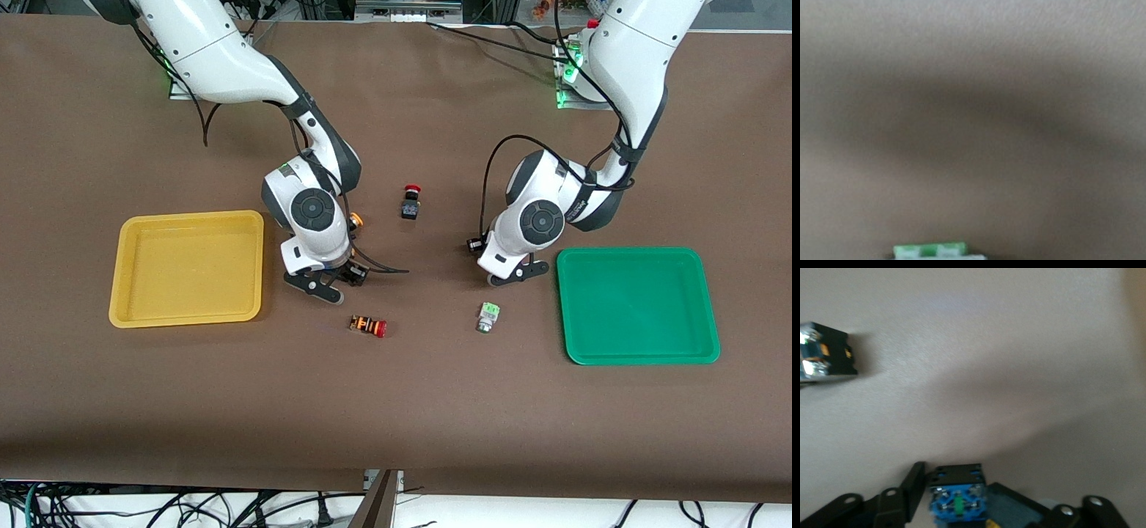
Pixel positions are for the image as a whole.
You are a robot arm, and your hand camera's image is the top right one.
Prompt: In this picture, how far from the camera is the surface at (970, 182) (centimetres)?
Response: roughly 14 cm

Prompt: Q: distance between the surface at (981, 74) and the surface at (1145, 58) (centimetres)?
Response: roughly 5 cm

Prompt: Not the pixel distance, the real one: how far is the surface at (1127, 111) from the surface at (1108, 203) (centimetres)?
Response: roughly 3 cm

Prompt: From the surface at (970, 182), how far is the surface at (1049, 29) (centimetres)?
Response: roughly 5 cm

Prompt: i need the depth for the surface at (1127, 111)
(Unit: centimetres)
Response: roughly 13 cm

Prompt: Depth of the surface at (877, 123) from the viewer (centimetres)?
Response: roughly 14 cm

